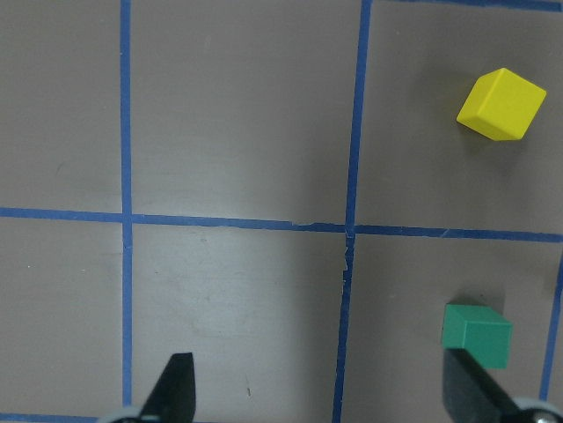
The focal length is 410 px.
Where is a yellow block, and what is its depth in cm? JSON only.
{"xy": [503, 103], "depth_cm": 38.0}
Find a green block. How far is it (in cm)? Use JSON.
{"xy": [476, 330], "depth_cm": 41.1}
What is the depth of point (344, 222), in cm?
44.5
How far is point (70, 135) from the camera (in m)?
0.426
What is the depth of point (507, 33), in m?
0.419
